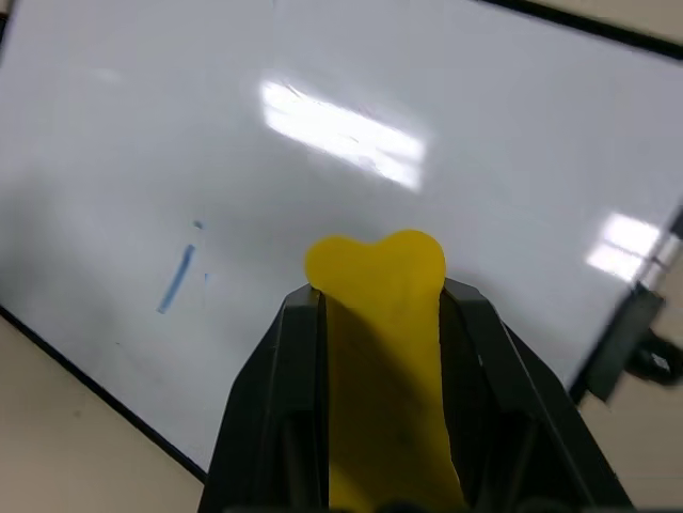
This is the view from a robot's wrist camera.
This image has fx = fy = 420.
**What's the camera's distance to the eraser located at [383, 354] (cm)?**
9.0 cm

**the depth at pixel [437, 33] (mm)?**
138 mm

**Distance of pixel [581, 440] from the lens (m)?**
0.060 m

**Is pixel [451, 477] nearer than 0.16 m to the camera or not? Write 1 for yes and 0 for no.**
1

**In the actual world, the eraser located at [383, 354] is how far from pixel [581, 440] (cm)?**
3.9 cm

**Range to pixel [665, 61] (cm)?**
11.8 cm

